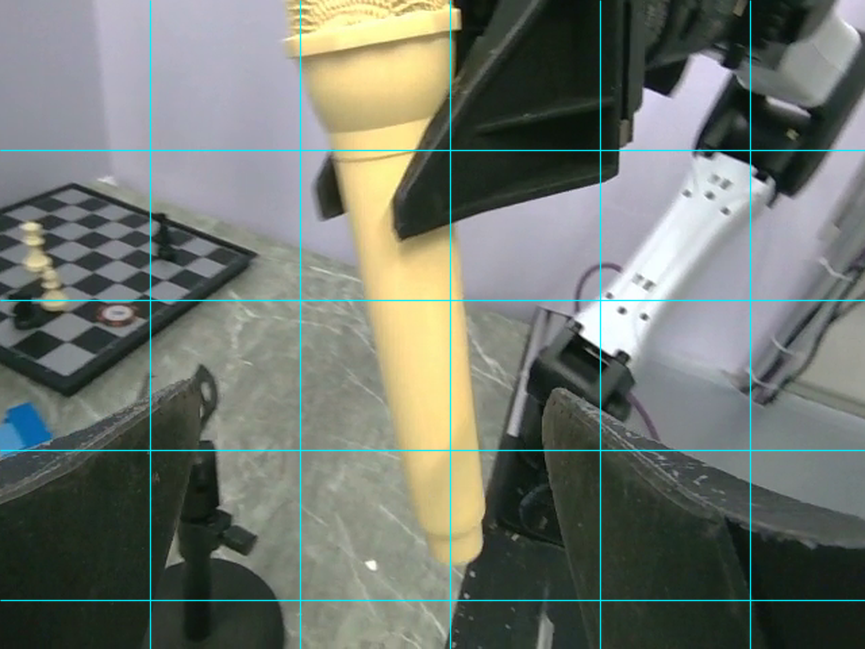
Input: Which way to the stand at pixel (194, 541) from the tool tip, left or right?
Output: left
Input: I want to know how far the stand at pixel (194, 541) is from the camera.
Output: about 305 millimeters
